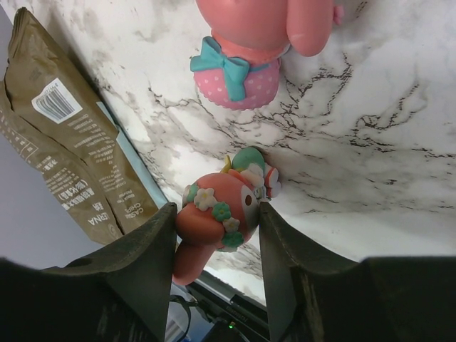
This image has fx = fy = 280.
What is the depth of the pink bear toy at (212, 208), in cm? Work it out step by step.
Physical size: about 3.8 cm
Opposite edges: (194, 183), (239, 245)
Size in the image = sqrt((239 - 194)^2 + (245 - 183)^2) = 77 px
Distance = focal length * physical size / size in the image = 280 * 3.8 / 77 = 13.8 cm
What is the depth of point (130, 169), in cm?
27.9
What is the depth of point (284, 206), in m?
0.18
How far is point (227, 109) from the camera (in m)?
0.17
